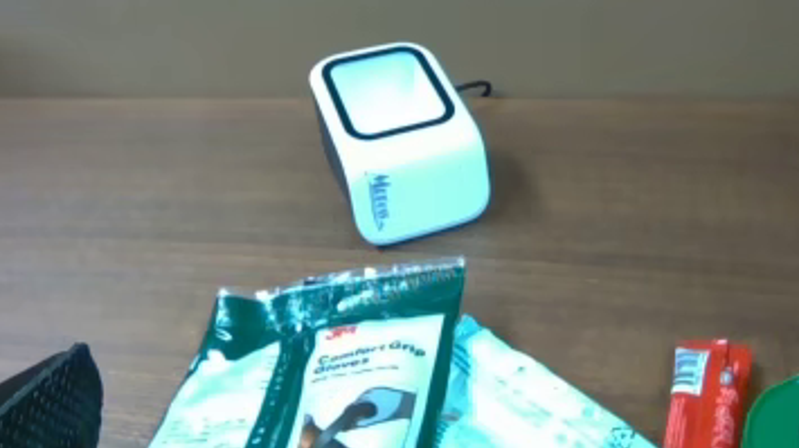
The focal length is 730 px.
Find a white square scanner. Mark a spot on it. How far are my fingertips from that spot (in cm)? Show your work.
Where the fingertips would meet: pixel (450, 390), depth ≈ 9.5 cm
White square scanner: pixel (397, 122), depth ≈ 45.5 cm
Forward = object depth − fingertip depth = 45.5 − 9.5 = 36.0 cm
Right of the fingertips ≈ -3.4 cm
Down from the fingertips ≈ -3.4 cm
Total distance = √(forward² + right² + down²) = √(36.0² + (-3.4)² + (-3.4)²) = 36.3 cm
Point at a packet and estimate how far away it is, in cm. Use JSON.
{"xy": [291, 446], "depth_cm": 28.5}
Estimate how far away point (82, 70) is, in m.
0.717
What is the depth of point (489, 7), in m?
0.613
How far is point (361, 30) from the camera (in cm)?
64.3
